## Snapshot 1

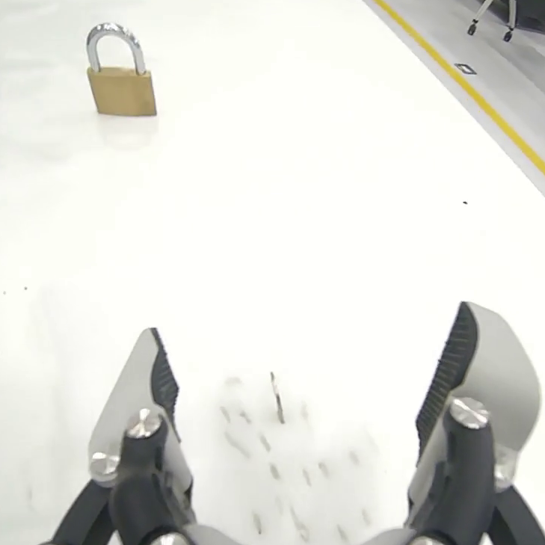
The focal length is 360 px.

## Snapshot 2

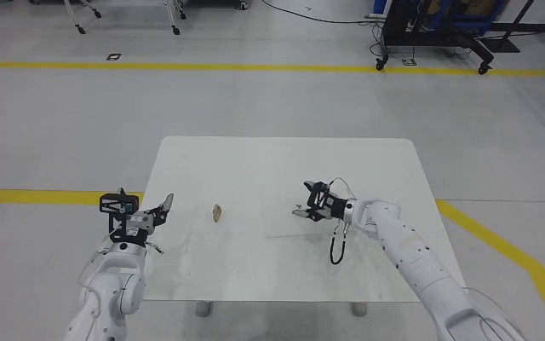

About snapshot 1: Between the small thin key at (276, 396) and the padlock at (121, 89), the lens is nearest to the small thin key.
